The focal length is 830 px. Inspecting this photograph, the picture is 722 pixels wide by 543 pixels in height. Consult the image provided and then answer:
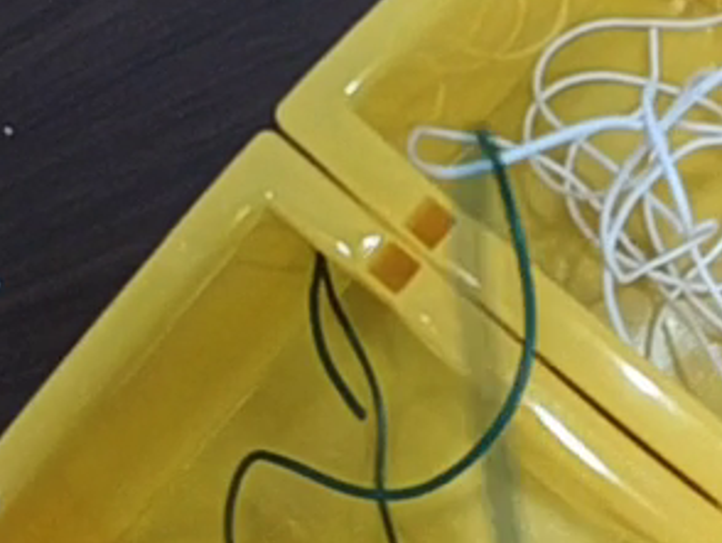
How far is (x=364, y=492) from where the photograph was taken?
200mm

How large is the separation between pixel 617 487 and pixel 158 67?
0.180 m

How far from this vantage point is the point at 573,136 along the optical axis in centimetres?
20.0

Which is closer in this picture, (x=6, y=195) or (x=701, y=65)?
(x=701, y=65)

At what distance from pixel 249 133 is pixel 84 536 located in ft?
0.380

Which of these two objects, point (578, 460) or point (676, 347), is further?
point (676, 347)

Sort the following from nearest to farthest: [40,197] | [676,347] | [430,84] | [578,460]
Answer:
[578,460] < [430,84] < [676,347] < [40,197]

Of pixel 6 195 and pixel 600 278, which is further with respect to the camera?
pixel 6 195

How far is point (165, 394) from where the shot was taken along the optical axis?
0.556ft

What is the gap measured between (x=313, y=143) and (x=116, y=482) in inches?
3.74

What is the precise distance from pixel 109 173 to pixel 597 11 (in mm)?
147

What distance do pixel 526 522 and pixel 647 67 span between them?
122 millimetres

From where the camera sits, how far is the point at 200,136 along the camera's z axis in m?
0.232

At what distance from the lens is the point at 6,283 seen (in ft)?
0.777

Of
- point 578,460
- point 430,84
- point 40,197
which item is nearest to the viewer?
point 578,460

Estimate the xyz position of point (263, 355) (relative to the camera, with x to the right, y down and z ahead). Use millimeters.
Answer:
(-24, 21, 203)

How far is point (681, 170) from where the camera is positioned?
198 millimetres

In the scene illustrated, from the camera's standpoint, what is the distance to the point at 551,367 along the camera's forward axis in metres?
0.129

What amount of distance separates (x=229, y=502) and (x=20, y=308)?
0.085 metres

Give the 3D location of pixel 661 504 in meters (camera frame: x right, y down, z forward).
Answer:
(0.046, 0.038, 0.122)

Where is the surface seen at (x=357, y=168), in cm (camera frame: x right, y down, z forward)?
(-0.1, -1.7, 13.9)

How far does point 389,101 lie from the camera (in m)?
0.151

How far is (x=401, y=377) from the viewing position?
20.7 cm
